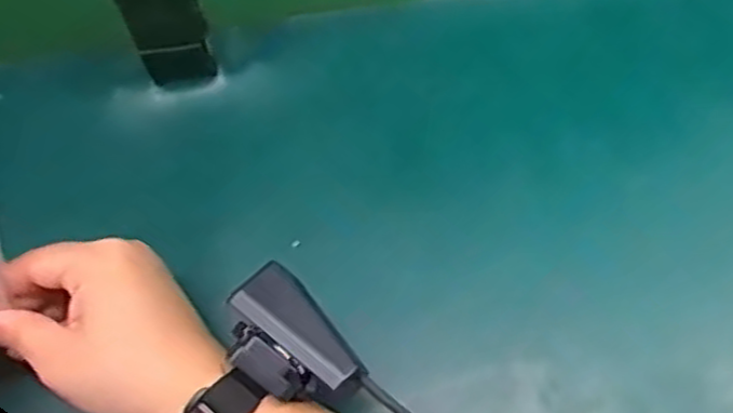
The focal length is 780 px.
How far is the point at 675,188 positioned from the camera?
0.461m

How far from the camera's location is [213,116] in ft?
1.556

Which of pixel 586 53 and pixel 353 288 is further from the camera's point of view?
pixel 586 53

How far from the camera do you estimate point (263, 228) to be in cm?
45.5

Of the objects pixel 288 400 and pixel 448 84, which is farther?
pixel 448 84

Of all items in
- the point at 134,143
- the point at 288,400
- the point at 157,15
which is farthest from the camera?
the point at 134,143

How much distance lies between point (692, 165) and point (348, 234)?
21.5 centimetres

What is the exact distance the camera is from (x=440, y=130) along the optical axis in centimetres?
47.5

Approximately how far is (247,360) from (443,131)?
0.643 ft

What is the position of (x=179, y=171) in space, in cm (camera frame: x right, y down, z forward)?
(-10.8, -2.1, 47.3)

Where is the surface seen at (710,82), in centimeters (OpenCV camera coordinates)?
(22.4, -8.0, 48.8)

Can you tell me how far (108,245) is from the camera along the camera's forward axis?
0.356m

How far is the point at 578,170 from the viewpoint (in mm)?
470

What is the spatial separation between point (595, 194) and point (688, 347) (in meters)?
0.103

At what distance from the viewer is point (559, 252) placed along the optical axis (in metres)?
0.455

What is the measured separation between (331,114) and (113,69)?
0.125m

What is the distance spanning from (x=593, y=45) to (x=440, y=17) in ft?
0.331

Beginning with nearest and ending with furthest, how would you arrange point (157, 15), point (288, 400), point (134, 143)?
point (288, 400), point (157, 15), point (134, 143)

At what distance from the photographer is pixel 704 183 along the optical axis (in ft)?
1.516

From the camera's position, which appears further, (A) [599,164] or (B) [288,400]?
(A) [599,164]

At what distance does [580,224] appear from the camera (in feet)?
1.508

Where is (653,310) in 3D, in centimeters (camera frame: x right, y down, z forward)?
(16.3, 6.0, 43.6)

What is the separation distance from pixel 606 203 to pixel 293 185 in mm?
187
